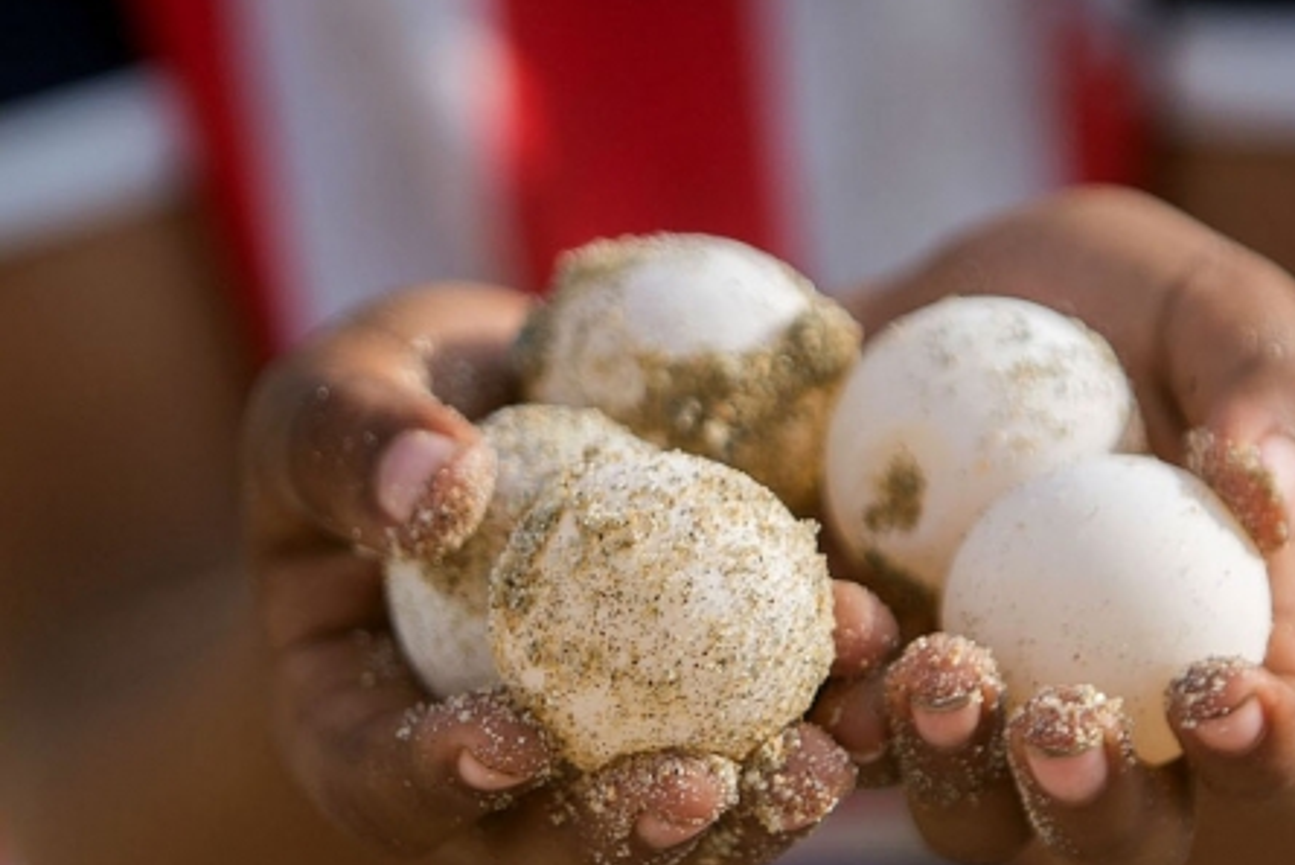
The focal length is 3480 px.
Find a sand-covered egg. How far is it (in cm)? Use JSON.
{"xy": [696, 353], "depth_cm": 47.0}
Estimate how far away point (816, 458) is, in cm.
48.0
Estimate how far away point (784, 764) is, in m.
0.417
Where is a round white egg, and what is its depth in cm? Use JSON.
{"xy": [662, 610], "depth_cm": 42.9}
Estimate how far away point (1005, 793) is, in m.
0.416
